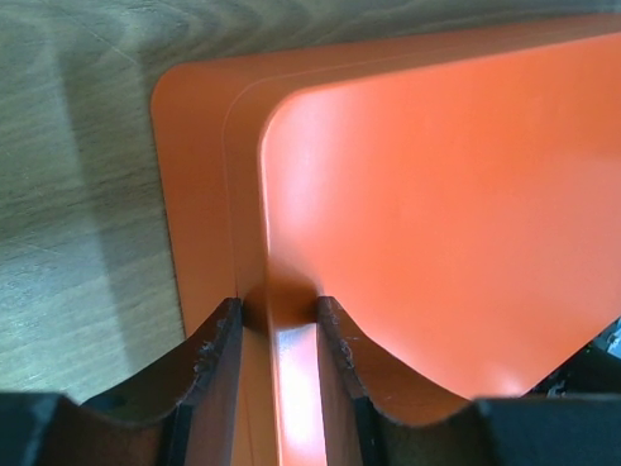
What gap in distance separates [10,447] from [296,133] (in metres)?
0.103

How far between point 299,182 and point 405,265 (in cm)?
5.7

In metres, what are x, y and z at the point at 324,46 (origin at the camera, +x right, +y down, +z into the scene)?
(0.005, -0.075, 0.201)

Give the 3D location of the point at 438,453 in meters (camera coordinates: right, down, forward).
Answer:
(0.011, 0.019, 0.043)

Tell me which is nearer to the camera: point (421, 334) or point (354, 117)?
point (354, 117)

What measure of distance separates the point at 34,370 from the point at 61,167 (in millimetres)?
74

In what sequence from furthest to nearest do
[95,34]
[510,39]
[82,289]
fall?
[510,39] → [82,289] → [95,34]

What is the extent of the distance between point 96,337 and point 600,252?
0.900 feet

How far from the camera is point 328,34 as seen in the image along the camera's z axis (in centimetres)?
20.2

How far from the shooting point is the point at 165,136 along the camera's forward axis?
16.0cm

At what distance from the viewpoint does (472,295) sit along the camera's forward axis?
0.673 ft

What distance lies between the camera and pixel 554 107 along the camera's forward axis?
0.204 m

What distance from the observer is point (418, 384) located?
0.271 feet

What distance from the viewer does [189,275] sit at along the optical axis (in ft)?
0.580

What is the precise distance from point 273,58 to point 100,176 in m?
0.070

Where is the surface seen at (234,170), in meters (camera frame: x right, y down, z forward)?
(-0.020, -0.016, 0.131)

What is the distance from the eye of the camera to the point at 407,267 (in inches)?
6.67

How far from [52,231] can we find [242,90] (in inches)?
3.18

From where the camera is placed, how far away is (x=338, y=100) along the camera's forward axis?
130 mm

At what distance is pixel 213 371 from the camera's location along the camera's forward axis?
0.089 m

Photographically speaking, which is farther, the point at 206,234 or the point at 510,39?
the point at 510,39

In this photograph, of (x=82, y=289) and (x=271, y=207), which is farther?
(x=82, y=289)

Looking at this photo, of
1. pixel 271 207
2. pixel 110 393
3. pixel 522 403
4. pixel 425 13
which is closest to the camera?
pixel 522 403
